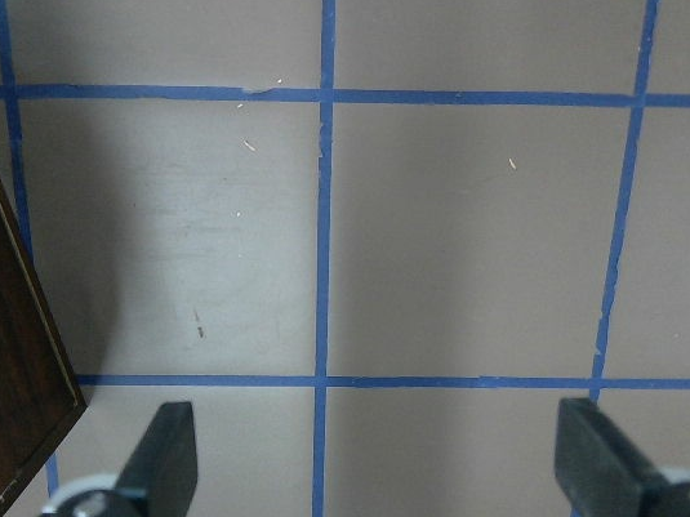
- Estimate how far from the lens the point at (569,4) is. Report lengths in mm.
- 448 mm
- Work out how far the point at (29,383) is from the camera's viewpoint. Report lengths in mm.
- 434 mm
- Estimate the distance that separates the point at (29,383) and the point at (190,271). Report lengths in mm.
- 143 mm
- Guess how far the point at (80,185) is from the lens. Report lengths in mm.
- 466 mm
